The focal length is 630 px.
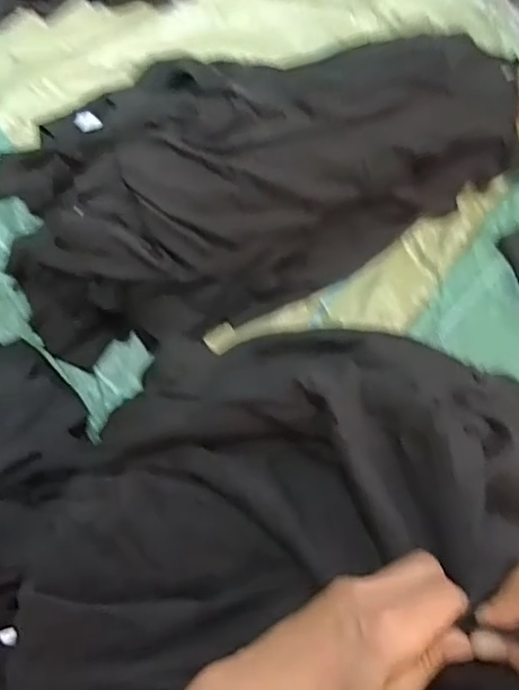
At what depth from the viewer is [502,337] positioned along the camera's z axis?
882 mm

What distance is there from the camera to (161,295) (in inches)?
34.31

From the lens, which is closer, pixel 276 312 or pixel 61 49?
pixel 276 312

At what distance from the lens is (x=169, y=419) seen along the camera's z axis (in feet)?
1.445

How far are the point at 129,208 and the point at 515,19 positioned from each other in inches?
27.36

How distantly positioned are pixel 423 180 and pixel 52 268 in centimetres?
52.9

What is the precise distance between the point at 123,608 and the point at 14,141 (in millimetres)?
827

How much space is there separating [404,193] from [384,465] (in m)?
0.587

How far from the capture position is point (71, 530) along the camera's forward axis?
1.512ft

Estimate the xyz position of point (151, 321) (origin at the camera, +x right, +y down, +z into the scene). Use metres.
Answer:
(-0.152, -0.033, 0.886)

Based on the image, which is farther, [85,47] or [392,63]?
[85,47]

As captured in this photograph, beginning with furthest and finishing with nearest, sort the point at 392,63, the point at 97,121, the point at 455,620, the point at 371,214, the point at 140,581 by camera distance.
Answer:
the point at 97,121 → the point at 371,214 → the point at 392,63 → the point at 140,581 → the point at 455,620

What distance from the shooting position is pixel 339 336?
1.747 ft

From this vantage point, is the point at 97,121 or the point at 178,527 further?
the point at 97,121

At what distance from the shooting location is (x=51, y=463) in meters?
0.813

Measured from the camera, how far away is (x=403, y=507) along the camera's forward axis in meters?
0.385

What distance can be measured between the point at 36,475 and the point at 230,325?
32.9 centimetres

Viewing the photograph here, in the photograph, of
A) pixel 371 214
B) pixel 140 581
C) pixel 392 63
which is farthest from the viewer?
pixel 371 214

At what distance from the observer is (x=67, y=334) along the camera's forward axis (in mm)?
891

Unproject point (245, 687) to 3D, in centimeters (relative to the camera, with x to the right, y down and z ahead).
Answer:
(-0.7, 16.5, 30.2)

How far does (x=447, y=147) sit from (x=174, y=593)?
711 mm

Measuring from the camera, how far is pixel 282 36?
1016 millimetres

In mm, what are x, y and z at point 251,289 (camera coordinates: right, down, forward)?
(-12, -79, 895)
